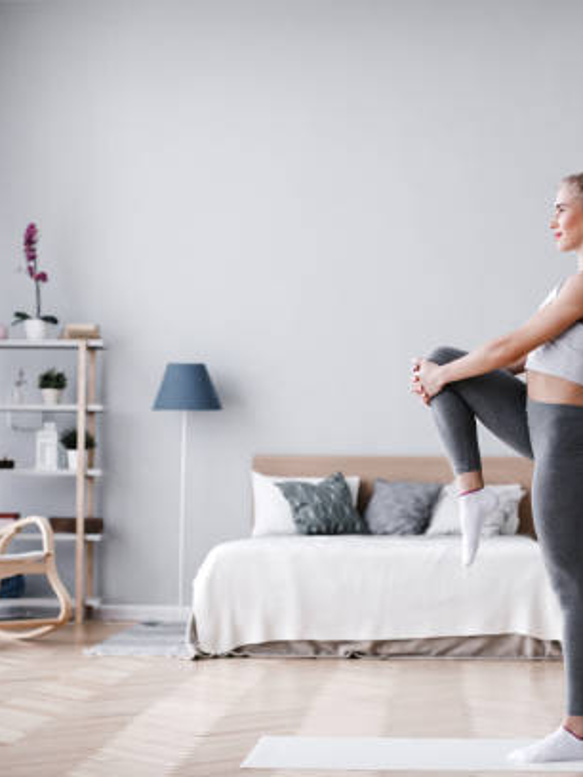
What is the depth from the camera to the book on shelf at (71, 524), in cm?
562.9
